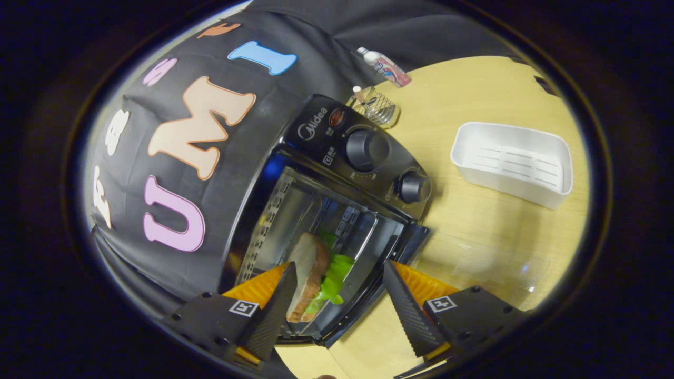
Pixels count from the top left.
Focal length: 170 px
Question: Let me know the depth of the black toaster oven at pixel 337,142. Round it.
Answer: Approx. 11cm.

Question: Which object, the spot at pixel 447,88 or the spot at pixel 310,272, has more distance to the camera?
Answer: The spot at pixel 447,88.

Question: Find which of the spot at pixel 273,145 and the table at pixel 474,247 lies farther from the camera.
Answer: The table at pixel 474,247.

